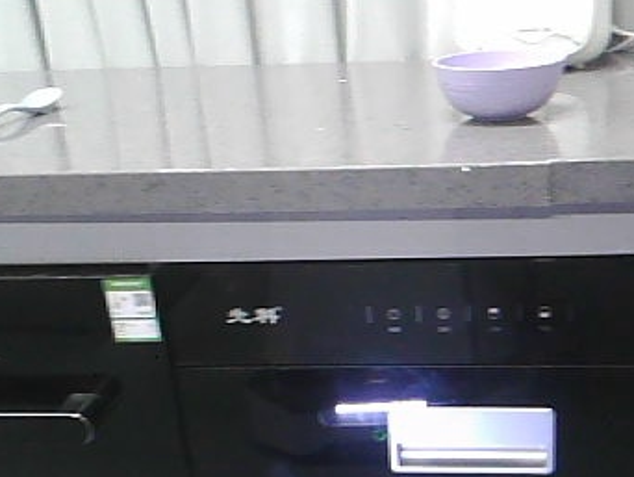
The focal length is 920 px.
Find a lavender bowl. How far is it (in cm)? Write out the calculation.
Location: (494, 86)
Endpoints: (440, 85), (557, 85)
Size in pixels = 557 − 440 = 117 px
Real size ≈ 11.6 cm
Depth = focal length × real size / size in pixels = 920 × 11.6 / 117 = 91.2 cm
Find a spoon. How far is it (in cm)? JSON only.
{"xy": [39, 101], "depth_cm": 109.6}
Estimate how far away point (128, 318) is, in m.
0.89
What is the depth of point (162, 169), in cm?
82.8
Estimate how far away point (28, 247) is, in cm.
87.0
